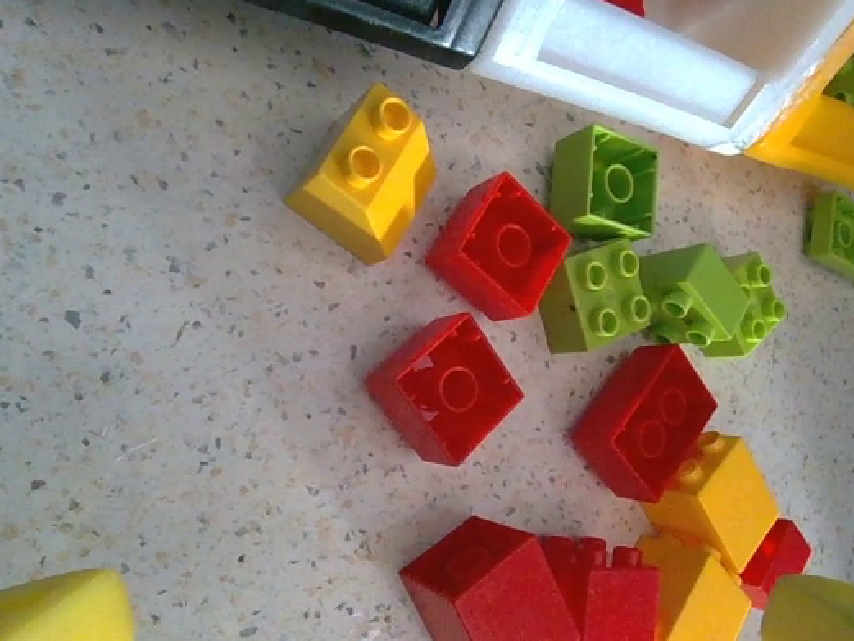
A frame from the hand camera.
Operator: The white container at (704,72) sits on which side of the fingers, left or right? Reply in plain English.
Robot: Compared with the jaws, the white container at (704,72) is off to the right.
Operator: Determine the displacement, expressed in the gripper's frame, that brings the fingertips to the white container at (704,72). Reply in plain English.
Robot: In the end effector's own frame, reaching the white container at (704,72) takes a move of 8.4 centimetres right, 6.6 centimetres up and 16.4 centimetres forward.
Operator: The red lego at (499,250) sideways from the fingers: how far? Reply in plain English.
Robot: The sideways correction needed to align the end effector with the red lego at (499,250) is 1.5 centimetres right.
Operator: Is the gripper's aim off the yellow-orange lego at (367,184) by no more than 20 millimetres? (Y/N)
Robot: N
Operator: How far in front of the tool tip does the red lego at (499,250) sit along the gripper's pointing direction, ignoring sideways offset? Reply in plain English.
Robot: In the gripper's forward direction, the gap from the tips to the red lego at (499,250) measures 11.8 centimetres.
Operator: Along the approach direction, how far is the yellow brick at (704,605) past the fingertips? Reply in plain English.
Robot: The yellow brick at (704,605) lies ahead of the gripper tips, along the gripper axis, by 9.1 centimetres.
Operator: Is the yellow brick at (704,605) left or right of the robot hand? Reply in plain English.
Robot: The yellow brick at (704,605) is positioned to the gripper's right.
